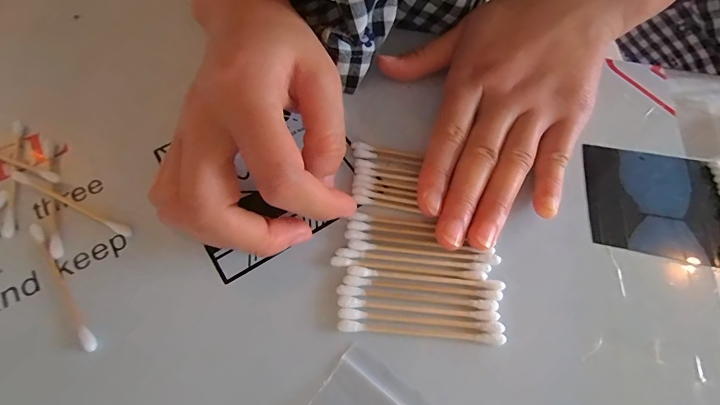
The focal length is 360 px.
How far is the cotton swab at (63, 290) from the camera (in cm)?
16.0
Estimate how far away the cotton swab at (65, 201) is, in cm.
17.8
